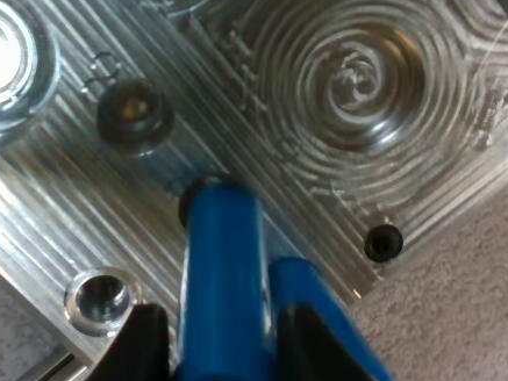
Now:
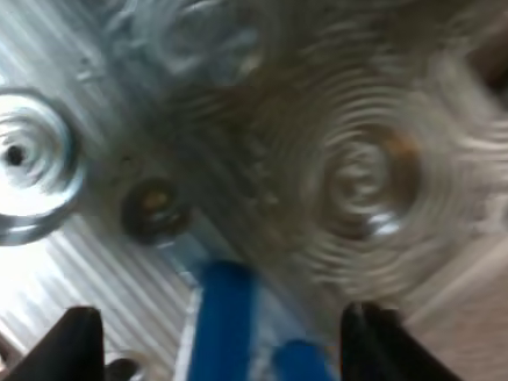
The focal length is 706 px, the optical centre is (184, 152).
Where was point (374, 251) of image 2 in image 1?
[371, 162]
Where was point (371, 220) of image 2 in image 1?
[368, 129]
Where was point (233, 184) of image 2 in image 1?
[217, 88]
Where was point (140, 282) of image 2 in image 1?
[117, 195]
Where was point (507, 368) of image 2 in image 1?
[501, 293]
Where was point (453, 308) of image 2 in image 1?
[448, 230]
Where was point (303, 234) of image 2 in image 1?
[293, 143]
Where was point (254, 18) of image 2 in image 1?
out of view
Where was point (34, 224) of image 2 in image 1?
[1, 132]
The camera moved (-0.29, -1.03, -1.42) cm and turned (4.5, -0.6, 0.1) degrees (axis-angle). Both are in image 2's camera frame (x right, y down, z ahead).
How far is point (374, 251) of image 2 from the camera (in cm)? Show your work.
In image 1: (371, 162)
Lens distortion: small
Corrected for the turn = (371, 162) rotated by (-4.5, 0.6, -0.1) degrees = (380, 217)
Shift in y = 217 - 251 = -34 px
Pixels from centre = 217 - 152 = 65 px
Depth = (focal length * move down - pixels from centre * move ahead) / shift = (706 * (-1.03) - 65 * (-1.42)) / (-34) = (-727.18 - (-92.3)) / (-34) = -634.88 / (-34) = 18.7 cm
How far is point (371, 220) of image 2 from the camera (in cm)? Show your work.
In image 1: (368, 129)
Lens distortion: small
Corrected for the turn = (368, 129) rotated by (-4.5, 0.6, -0.1) degrees = (376, 184)
Shift in y = 184 - 220 = -36 px
Pixels from centre = 184 - 152 = 32 px
Depth = (focal length * move down - pixels from centre * move ahead) / shift = (706 * (-1.03) - 32 * (-1.42)) / (-36) = (-727.18 - (-45.44)) / (-36) = -681.74 / (-36) = 18.9 cm
